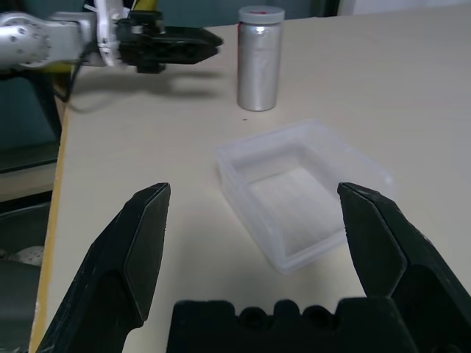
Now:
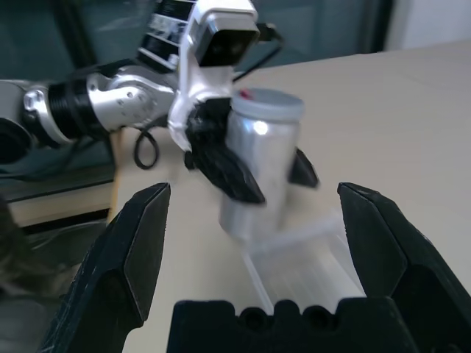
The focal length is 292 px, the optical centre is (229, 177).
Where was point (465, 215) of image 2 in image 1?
[431, 129]
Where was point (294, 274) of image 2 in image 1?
[283, 180]
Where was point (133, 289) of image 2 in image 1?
on the gripper
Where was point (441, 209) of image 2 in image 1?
[410, 126]
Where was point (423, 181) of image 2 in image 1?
[391, 107]
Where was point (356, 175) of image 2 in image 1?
[329, 104]
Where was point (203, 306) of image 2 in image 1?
on the gripper
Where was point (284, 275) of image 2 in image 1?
[272, 181]
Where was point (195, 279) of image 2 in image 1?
[176, 193]
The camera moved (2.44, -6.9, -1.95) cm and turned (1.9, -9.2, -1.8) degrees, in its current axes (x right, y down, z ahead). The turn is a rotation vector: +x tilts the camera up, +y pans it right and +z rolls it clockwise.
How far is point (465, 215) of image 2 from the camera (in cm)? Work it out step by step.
Same point in image 1: (431, 129)
Lens distortion: small
Without the rotation = (431, 129) rotated by (-1.9, 9.2, 1.8) degrees = (510, 141)
Shift in y = 141 − 215 = -74 px
Pixels from centre = 141 − 177 = -36 px
Depth = (focal length × move down − pixels from centre × move ahead) ÷ shift = (292 × (-6.9) − (-36) × (-1.95)) ÷ (-74) = (-2014.8 − 70.2) ÷ (-74) = -2085 ÷ (-74) = 28.2 cm
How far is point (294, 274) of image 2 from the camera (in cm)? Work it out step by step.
Same point in image 1: (283, 180)
Lens distortion: small
Without the rotation = (283, 180) rotated by (-1.9, 9.2, 1.8) degrees = (333, 193)
Shift in y = 193 − 274 = -81 px
Pixels from centre = 193 − 177 = 16 px
Depth = (focal length × move down − pixels from centre × move ahead) ÷ shift = (292 × (-6.9) − 16 × (-1.95)) ÷ (-81) = (-2014.8 − (-31.2)) ÷ (-81) = -1983.6 ÷ (-81) = 24.5 cm
